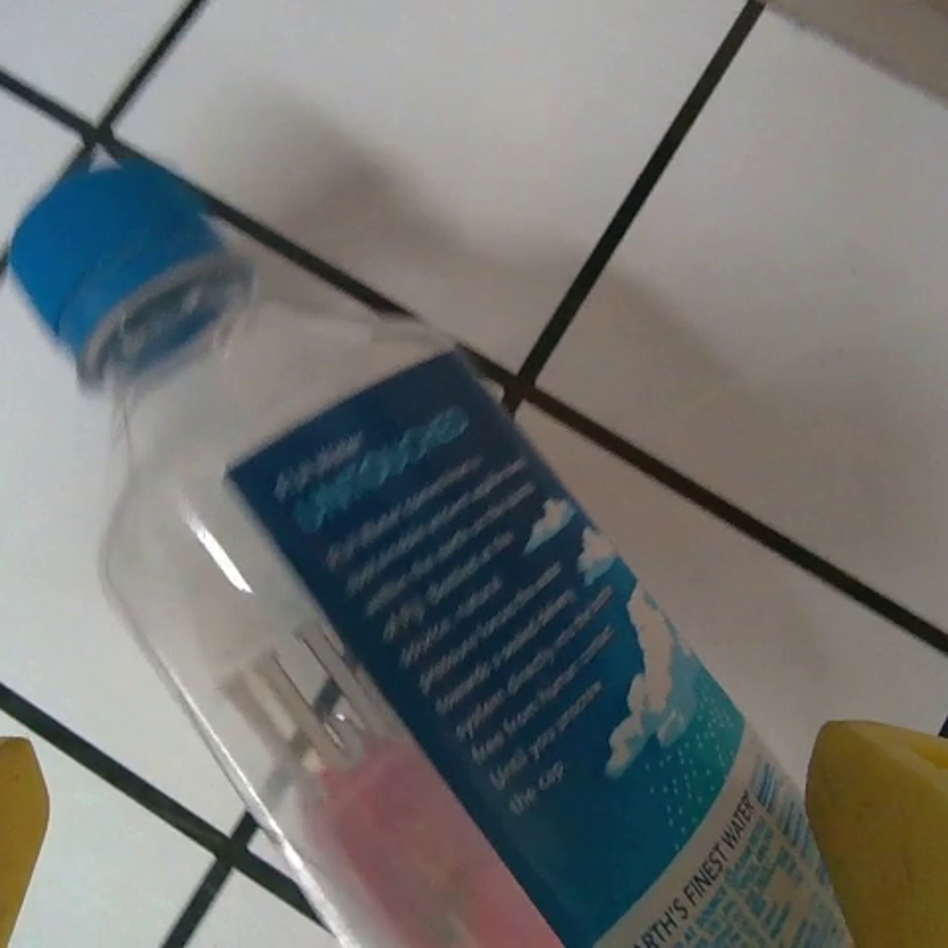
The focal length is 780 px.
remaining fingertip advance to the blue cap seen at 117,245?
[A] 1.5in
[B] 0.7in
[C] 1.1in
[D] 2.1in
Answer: [D]
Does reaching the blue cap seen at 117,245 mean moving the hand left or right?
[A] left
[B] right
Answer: [A]
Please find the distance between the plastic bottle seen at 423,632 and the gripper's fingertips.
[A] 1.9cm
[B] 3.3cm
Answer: [A]
